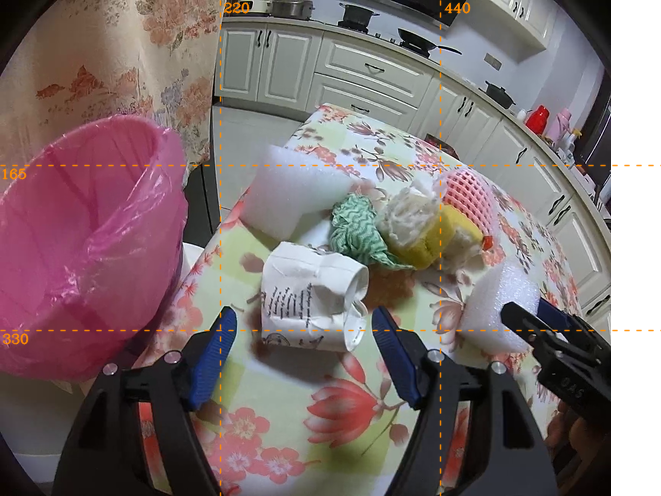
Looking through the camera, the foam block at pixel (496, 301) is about 142 mm away.
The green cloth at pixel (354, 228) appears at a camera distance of 176 mm.
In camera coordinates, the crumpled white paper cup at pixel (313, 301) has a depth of 123 mm.
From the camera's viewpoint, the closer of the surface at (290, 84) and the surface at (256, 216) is the surface at (256, 216).
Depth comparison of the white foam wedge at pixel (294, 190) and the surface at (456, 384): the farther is the white foam wedge at pixel (294, 190).
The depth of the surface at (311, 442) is 115 mm.
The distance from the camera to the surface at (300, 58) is 1171 mm.
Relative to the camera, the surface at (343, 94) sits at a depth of 1316 mm.
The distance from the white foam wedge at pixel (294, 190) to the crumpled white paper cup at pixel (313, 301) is 88 mm.
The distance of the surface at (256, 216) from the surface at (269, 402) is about 142 mm.
